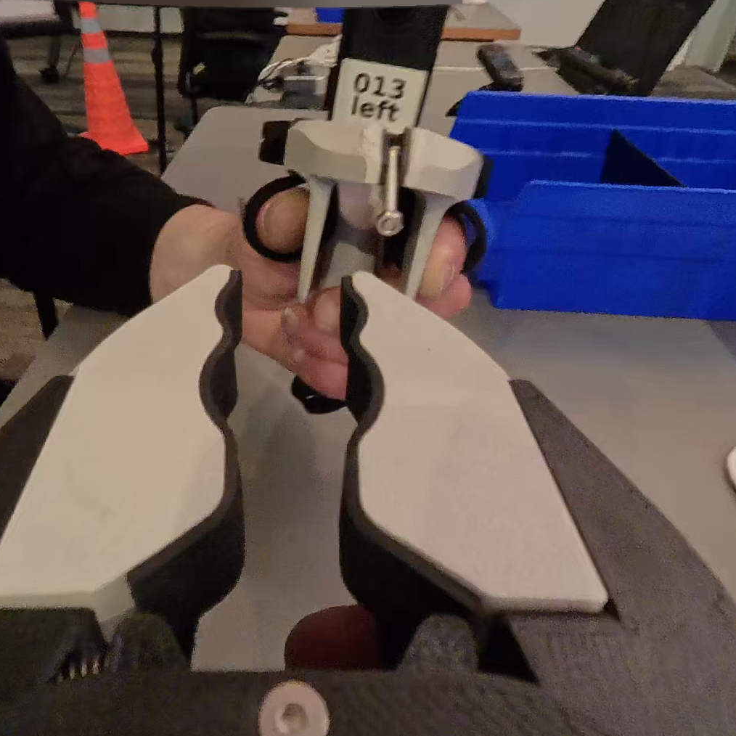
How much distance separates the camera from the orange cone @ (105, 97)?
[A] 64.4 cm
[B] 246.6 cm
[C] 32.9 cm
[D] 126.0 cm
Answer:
[B]
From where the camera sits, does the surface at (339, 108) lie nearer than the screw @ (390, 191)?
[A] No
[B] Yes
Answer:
[A]
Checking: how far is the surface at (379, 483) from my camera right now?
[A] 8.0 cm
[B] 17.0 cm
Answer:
[A]
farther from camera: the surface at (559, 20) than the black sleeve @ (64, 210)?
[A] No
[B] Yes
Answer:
[B]
